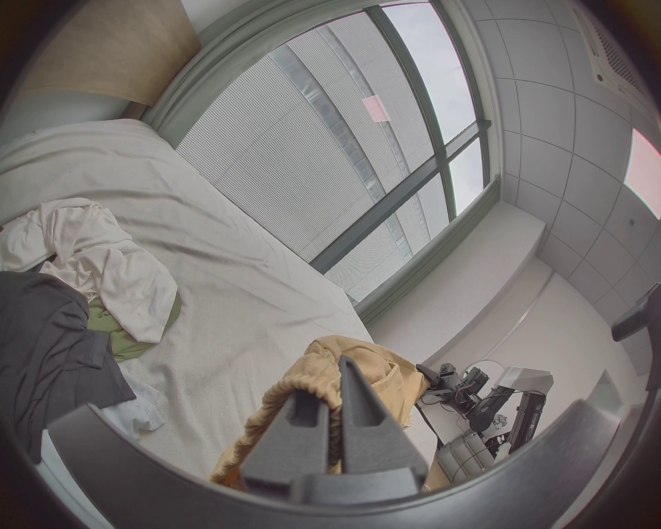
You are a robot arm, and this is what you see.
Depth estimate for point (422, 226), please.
About 171.0 cm
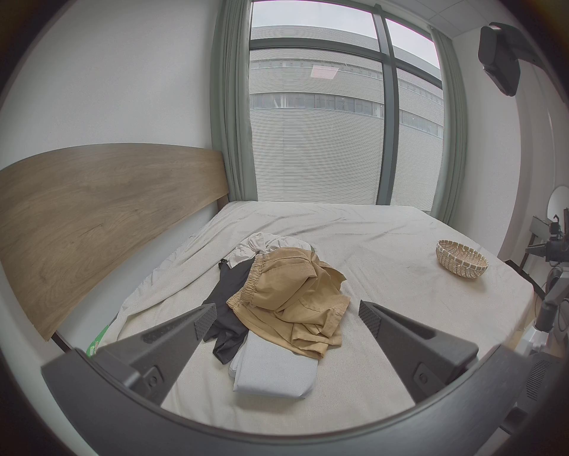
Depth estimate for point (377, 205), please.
About 137.9 cm
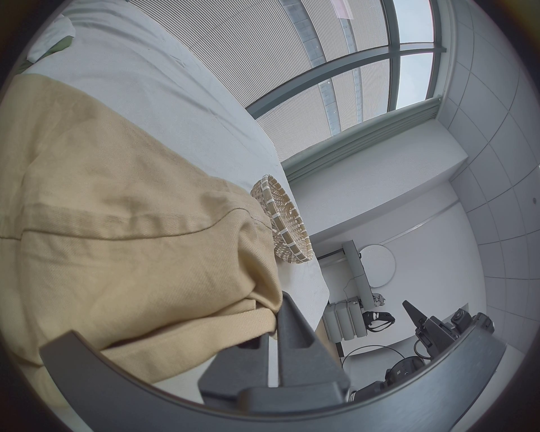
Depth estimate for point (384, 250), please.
About 181.5 cm
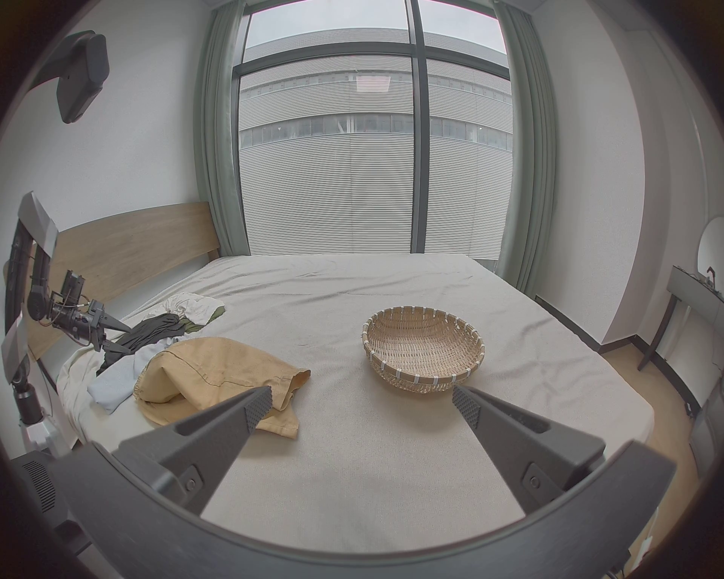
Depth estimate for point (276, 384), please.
About 31.0 cm
